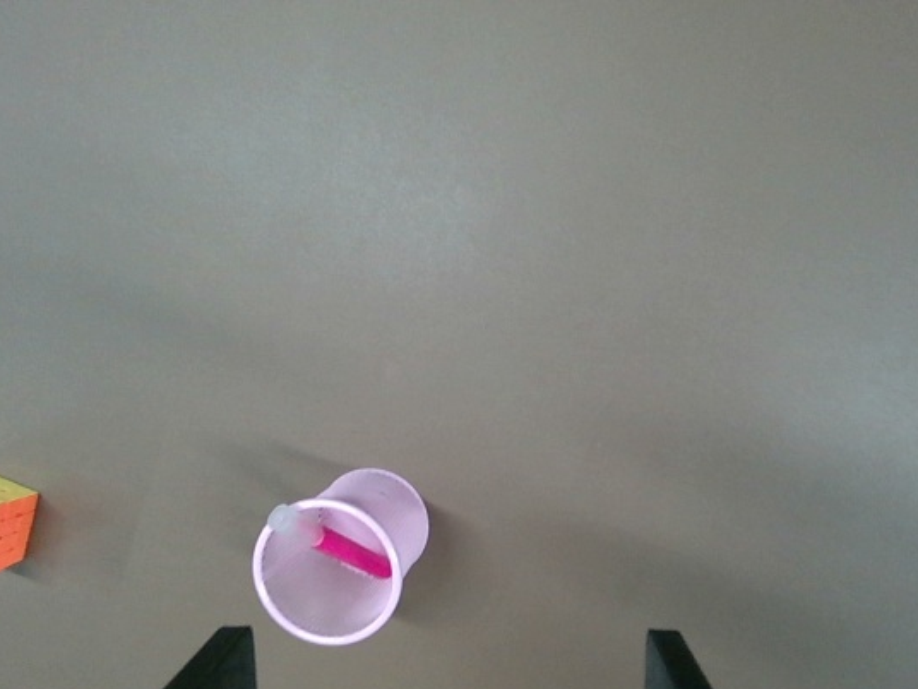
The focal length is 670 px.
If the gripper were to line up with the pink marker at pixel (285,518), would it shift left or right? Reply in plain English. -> The side of the gripper that the pink marker at pixel (285,518) is on is the left.
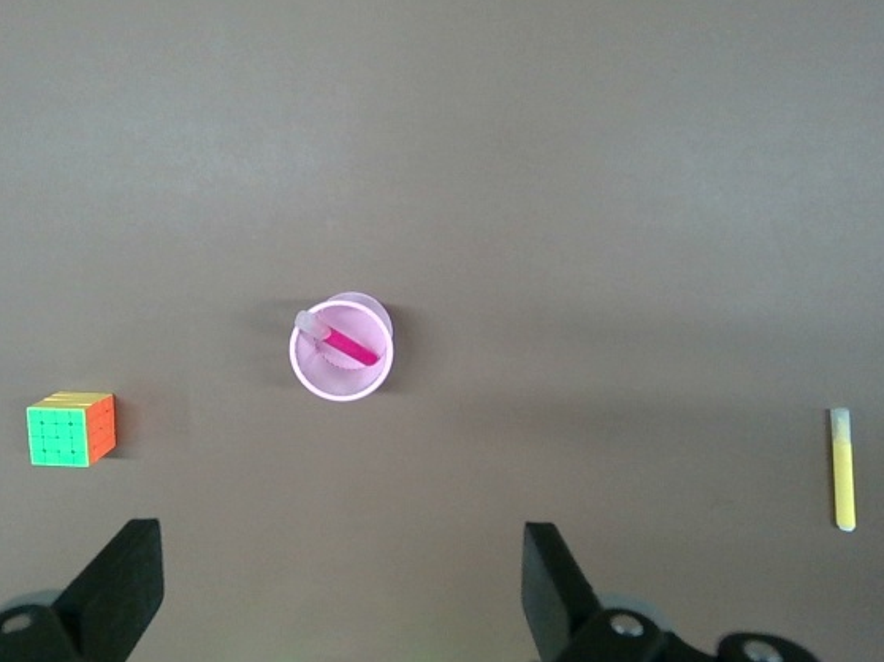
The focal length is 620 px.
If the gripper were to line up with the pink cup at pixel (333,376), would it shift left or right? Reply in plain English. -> The side of the gripper that the pink cup at pixel (333,376) is on is the left.
